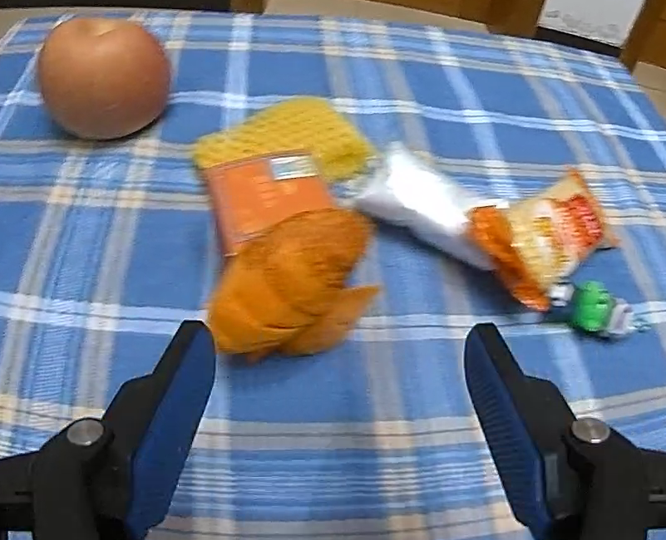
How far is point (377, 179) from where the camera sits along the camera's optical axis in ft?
0.732

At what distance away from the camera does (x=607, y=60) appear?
39.3 cm

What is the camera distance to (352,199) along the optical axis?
0.229 m

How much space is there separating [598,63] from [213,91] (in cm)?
33.3

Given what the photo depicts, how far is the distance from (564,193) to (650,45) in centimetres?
200.7

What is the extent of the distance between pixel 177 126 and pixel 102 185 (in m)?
0.058

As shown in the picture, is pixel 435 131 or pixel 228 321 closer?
pixel 228 321

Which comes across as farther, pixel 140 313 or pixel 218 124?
pixel 218 124

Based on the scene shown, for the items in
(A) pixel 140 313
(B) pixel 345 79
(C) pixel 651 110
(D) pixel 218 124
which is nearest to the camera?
(A) pixel 140 313

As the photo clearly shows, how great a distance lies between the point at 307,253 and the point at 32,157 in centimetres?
19.4

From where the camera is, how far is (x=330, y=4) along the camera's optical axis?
5.100 ft

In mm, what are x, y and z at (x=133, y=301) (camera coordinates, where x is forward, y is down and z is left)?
(205, 15, 84)

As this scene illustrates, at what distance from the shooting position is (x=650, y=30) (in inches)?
54.26

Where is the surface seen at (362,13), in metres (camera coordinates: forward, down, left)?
(1.539, -0.844, -0.094)

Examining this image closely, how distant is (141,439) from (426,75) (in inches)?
12.43

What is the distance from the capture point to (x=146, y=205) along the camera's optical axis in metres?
0.236

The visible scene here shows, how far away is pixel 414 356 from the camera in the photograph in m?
0.206

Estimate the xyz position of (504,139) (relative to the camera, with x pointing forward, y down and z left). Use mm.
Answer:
(298, -79, -107)

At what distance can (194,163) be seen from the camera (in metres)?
0.256

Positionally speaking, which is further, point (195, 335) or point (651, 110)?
point (651, 110)

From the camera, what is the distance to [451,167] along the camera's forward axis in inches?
10.88

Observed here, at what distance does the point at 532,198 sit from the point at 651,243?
0.110 m

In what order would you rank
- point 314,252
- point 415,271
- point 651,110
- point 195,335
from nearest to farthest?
point 195,335
point 314,252
point 415,271
point 651,110
